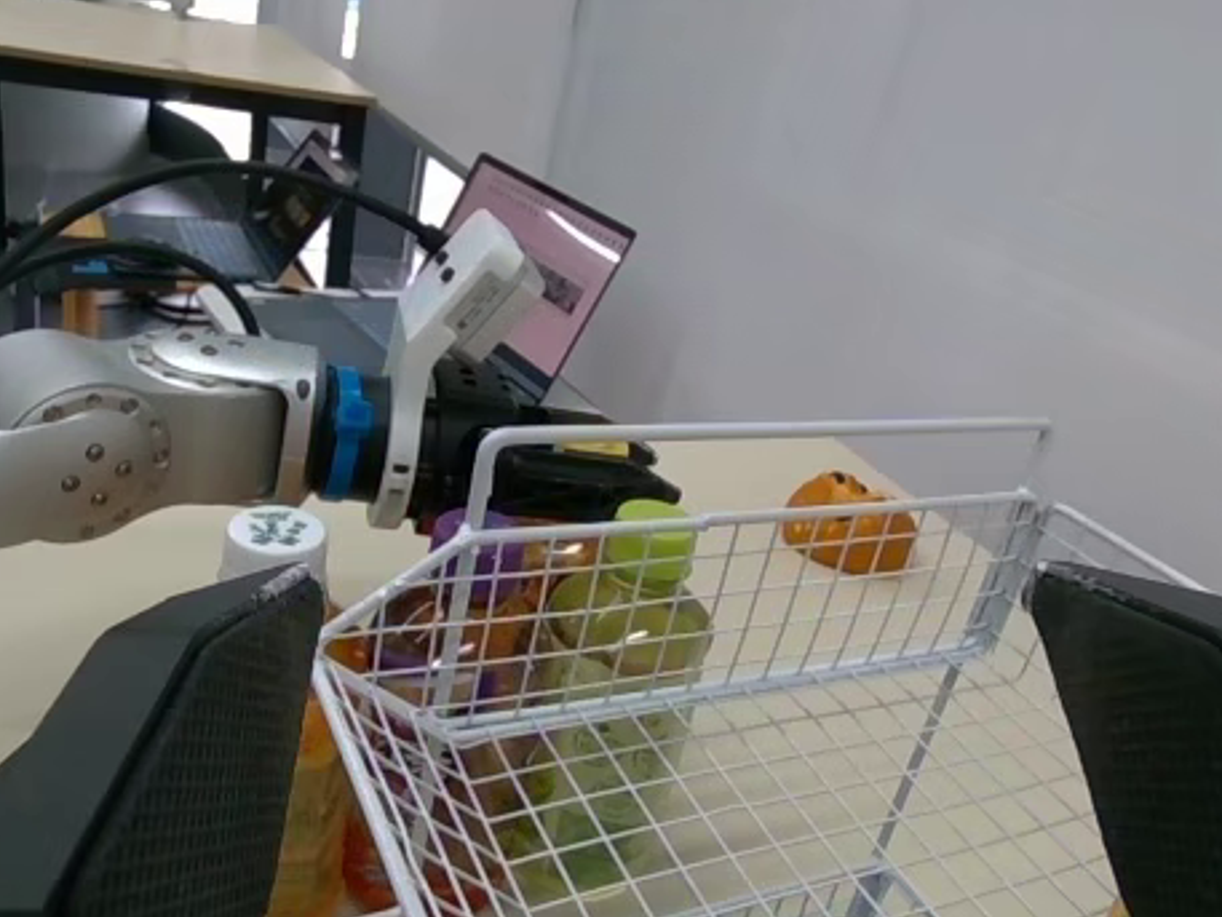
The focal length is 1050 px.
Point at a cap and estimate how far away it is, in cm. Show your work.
Location: (263, 536)
Edges: (226, 542), (325, 544)
Size in pixels = √((325 − 226)² + (544 − 542)²) = 99 px
Actual size ≈ 2.6 cm
Distance from the camera = focal length × actual size ÷ size in pixels = 1050 × 2.6 ÷ 99 = 27.6 cm
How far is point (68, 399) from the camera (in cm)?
31.3
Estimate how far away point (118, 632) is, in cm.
8.0
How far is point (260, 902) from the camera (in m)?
0.083
